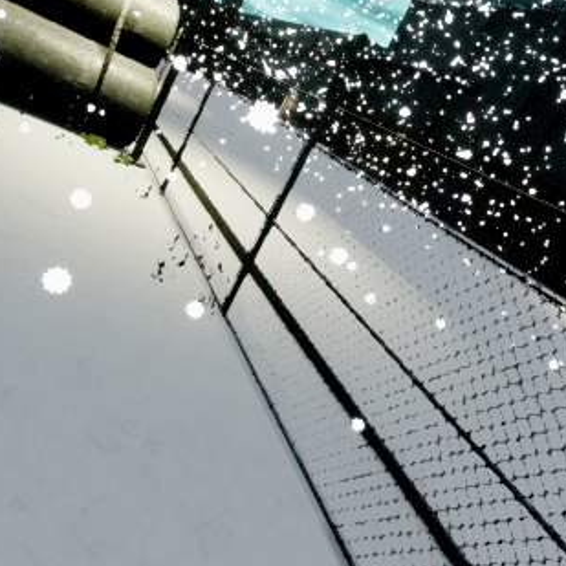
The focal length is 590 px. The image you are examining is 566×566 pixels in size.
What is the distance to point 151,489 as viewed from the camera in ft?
14.2

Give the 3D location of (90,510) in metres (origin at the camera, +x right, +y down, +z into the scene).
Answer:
(-1.25, 1.43, 3.89)

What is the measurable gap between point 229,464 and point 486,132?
38440mm

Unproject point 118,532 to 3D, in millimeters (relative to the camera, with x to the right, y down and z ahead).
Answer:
(-1052, 1538, 3847)

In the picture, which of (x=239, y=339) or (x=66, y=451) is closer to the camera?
(x=66, y=451)

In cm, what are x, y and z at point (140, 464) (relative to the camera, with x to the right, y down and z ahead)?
(-107, 131, 448)

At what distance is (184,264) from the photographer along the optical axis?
825 cm

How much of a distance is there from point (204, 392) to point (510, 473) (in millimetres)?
3959

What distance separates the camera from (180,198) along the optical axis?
1214cm

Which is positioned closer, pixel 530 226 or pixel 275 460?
pixel 275 460

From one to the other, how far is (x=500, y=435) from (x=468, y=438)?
4798 millimetres

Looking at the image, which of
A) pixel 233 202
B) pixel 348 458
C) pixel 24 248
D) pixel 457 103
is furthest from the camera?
pixel 457 103

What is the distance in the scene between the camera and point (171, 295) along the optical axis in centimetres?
745

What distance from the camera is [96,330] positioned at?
5.80m

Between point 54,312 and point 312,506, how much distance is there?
2977 mm

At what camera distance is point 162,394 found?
5.42m

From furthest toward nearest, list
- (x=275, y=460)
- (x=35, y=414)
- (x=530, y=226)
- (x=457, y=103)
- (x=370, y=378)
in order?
(x=457, y=103)
(x=530, y=226)
(x=370, y=378)
(x=275, y=460)
(x=35, y=414)

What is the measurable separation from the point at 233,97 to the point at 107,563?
6515 cm

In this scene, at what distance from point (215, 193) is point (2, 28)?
223 inches

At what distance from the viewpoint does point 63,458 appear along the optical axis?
13.6 feet

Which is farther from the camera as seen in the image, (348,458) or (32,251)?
(32,251)

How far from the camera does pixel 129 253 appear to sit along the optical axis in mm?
8003

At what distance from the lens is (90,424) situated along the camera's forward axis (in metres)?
4.58
